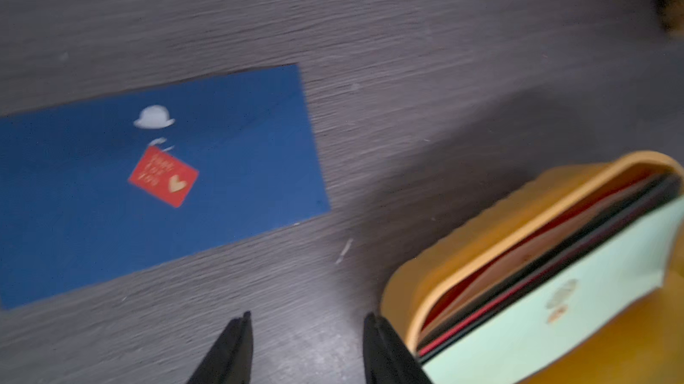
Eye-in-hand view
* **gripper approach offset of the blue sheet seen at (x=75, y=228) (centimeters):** 8.9
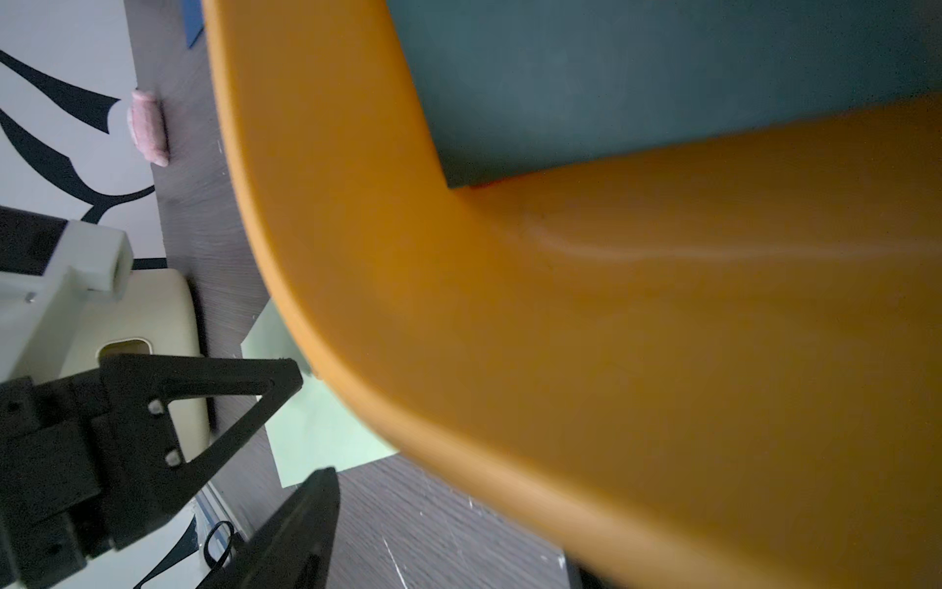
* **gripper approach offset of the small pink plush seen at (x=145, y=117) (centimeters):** 30.2
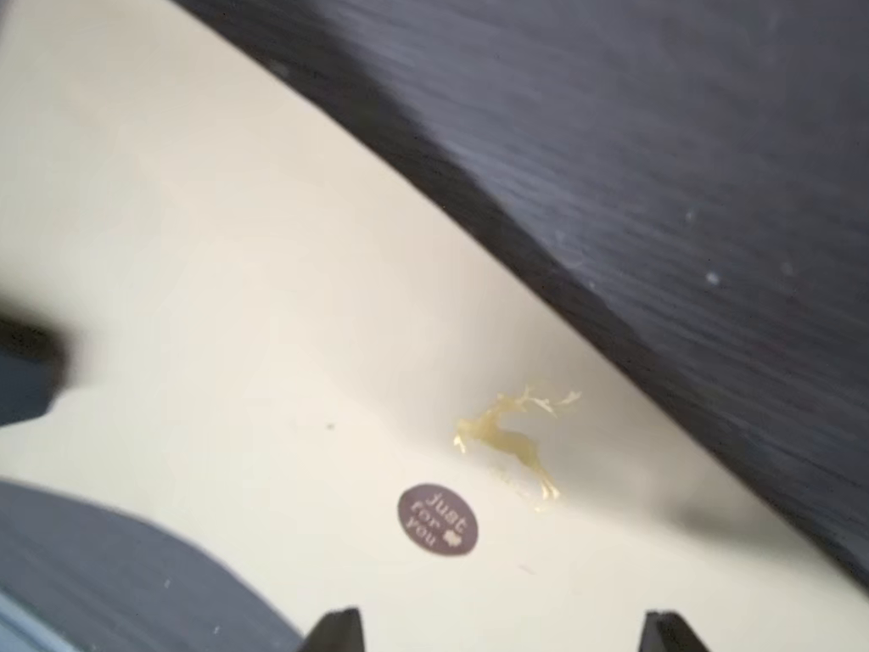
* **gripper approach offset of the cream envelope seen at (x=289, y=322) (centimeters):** 4.8
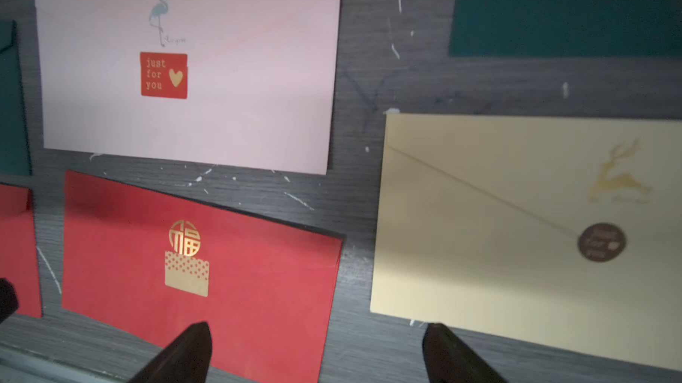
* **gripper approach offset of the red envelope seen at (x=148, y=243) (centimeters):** 8.9
